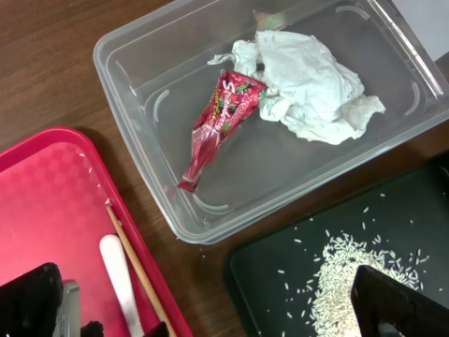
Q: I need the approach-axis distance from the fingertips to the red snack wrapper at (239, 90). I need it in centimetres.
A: Approx. 25.0 centimetres
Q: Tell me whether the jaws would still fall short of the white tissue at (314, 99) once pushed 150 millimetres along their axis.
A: Yes
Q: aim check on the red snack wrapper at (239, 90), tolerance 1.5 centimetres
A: No
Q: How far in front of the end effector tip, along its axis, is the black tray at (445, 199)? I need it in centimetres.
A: Approx. 19.9 centimetres
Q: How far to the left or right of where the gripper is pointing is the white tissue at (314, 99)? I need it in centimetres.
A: Right by 9.7 centimetres
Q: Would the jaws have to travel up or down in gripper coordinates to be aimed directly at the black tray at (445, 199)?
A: Down
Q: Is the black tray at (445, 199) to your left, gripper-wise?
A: No
